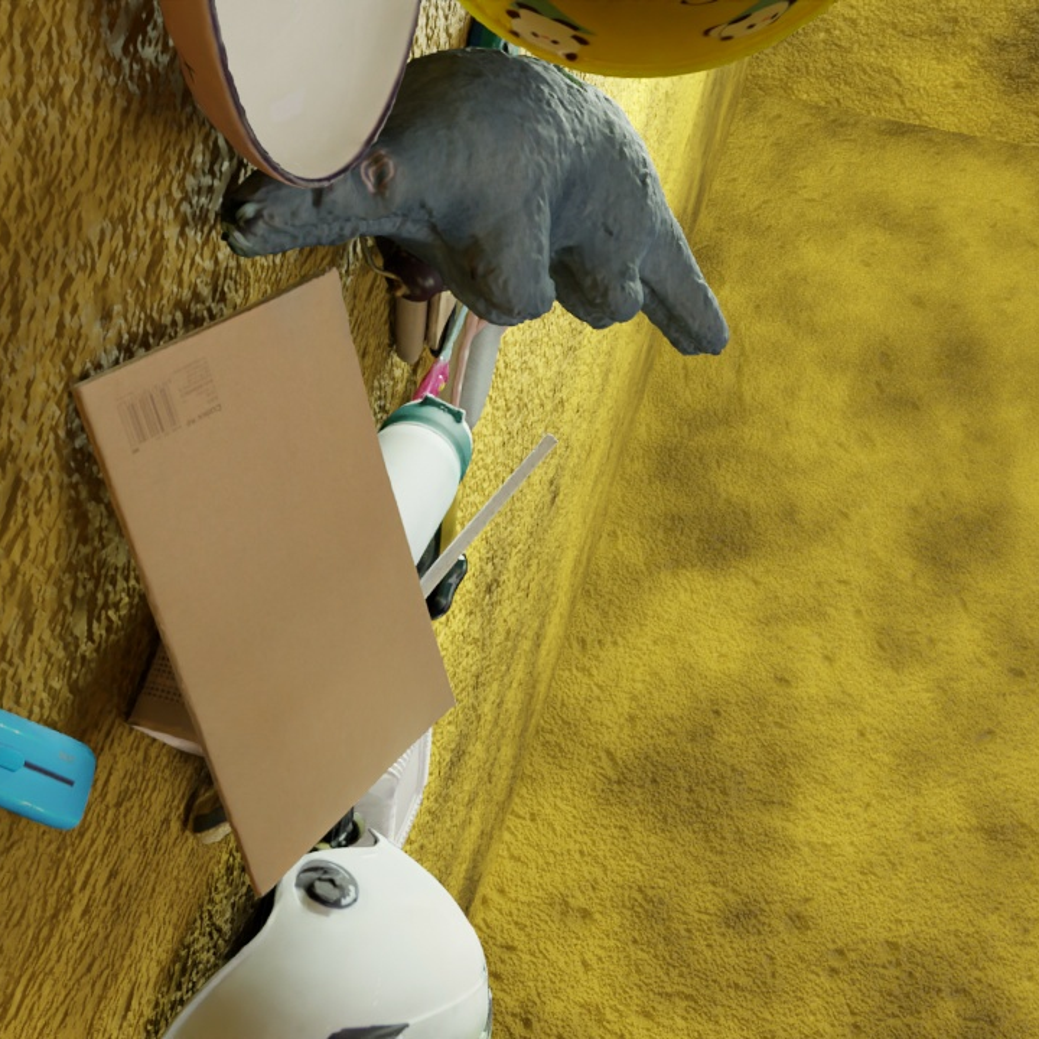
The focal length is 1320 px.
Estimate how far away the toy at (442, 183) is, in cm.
61.9
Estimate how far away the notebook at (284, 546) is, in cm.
53.4
